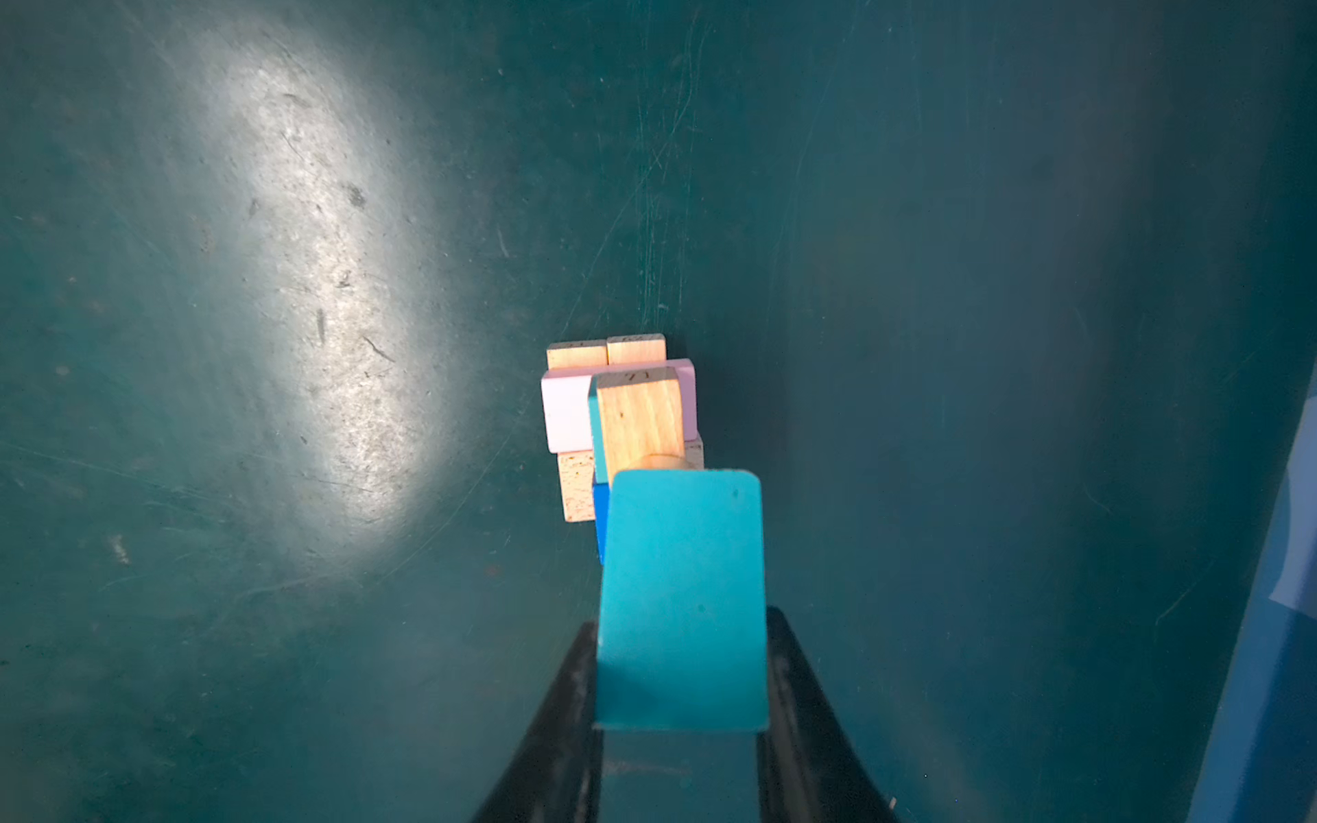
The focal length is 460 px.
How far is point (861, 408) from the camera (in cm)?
22.5
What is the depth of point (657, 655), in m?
0.079
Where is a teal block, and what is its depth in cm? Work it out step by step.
Position in the image: (683, 632)
Edge pixels: (601, 600), (765, 601)
Apparent size = sqrt((765 - 601)**2 + (601 - 600)**2) = 164 px
Physical size ~ 2.9 cm
Depth = focal length * physical size / apparent size = 460 * 2.9 / 164 = 8.1 cm
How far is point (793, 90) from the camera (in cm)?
18.9
